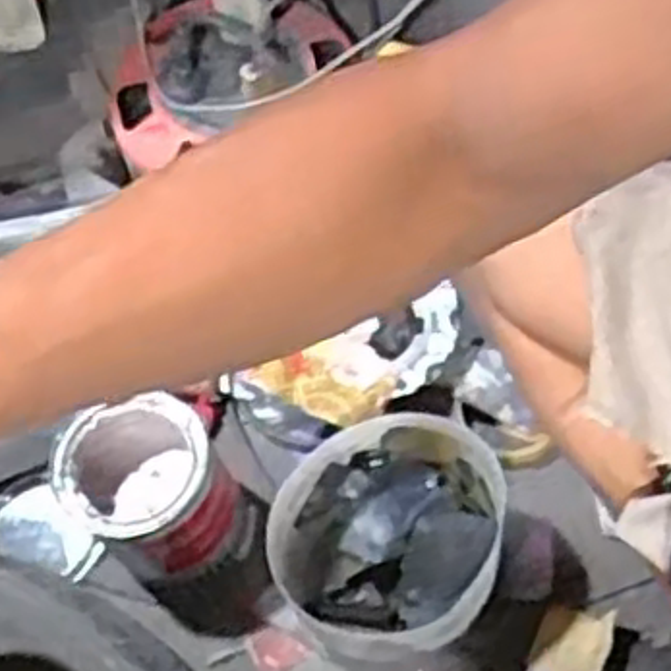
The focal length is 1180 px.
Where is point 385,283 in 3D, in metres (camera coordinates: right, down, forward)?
(0.018, -0.019, 0.426)

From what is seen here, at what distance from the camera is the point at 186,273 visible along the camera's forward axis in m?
0.389

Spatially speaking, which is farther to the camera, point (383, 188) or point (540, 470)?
point (540, 470)

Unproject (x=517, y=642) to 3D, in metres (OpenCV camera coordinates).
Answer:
(0.130, 0.220, 0.822)

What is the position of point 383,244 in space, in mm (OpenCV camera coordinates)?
(17, -31, 411)

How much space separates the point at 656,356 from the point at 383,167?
0.288m

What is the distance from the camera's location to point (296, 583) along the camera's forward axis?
82.0 centimetres

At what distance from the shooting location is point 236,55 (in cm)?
99.2

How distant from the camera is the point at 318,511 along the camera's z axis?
0.844 meters

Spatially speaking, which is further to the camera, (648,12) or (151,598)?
(151,598)

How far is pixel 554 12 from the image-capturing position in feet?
1.207

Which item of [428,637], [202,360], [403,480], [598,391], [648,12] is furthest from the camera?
[403,480]

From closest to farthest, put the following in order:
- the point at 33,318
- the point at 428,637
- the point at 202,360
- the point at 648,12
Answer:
the point at 648,12 → the point at 33,318 → the point at 202,360 → the point at 428,637

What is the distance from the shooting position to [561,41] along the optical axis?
365mm

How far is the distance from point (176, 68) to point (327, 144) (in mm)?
589

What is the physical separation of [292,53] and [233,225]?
604mm

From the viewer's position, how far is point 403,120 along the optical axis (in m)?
0.396

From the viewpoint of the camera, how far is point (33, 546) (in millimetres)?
903

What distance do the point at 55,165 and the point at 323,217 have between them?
722mm

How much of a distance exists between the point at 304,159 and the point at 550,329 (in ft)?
1.157

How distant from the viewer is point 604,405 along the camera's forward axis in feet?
2.083

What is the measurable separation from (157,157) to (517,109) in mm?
621
